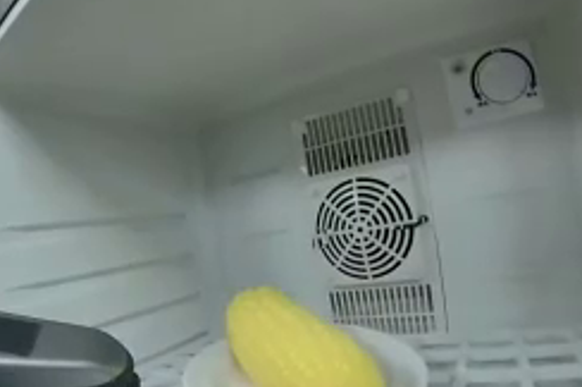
Looking at this photo, what's the depth of the round fan grille?
1. 2.82 metres
2. 1.32 metres
3. 0.61 metres
4. 0.29 metres
-> 4.
will need to grip the round fan grille, how wide is it
1. 0.08 metres
2. 0.15 metres
3. 0.04 metres
-> 1.
